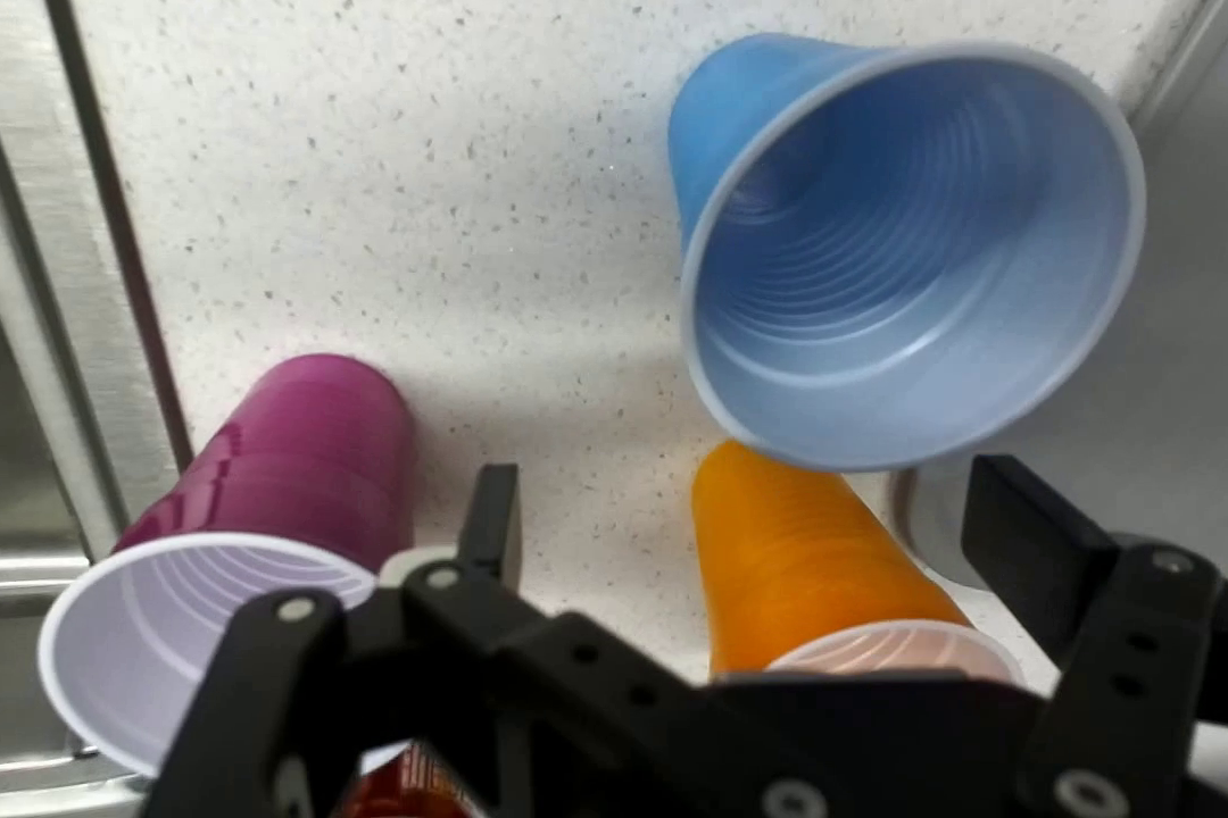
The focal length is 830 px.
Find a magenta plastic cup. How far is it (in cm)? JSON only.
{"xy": [284, 515], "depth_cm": 19.4}
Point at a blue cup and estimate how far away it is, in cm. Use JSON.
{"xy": [911, 180], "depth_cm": 22.6}
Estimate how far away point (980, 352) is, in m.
0.196
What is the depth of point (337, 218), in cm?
26.5
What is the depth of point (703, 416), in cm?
32.0
